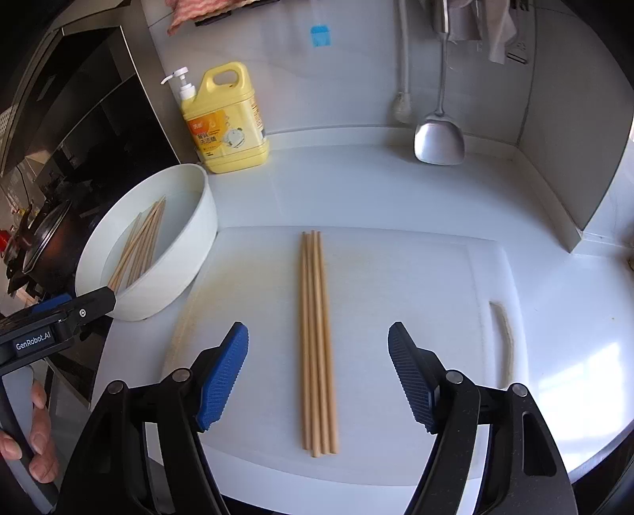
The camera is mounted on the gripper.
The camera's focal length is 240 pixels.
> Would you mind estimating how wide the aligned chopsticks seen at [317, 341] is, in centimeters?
2.8 cm.
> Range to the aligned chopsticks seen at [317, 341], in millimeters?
218 mm.
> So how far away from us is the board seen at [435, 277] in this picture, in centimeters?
24.4 cm.
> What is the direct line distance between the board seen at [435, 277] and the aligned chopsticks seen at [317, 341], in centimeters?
14.2 cm.
